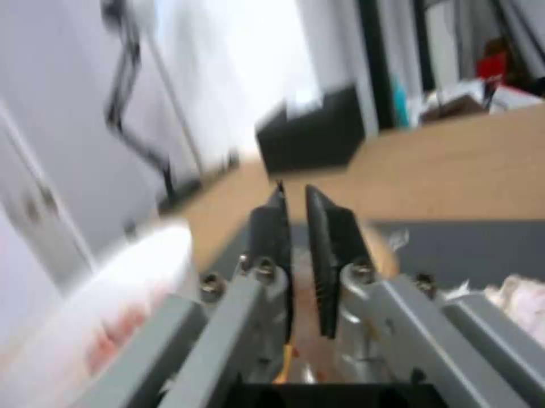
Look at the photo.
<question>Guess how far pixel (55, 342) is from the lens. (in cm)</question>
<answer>35.2 cm</answer>
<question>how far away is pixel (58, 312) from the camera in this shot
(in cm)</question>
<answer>36.9 cm</answer>
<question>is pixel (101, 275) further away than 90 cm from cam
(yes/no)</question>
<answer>no</answer>
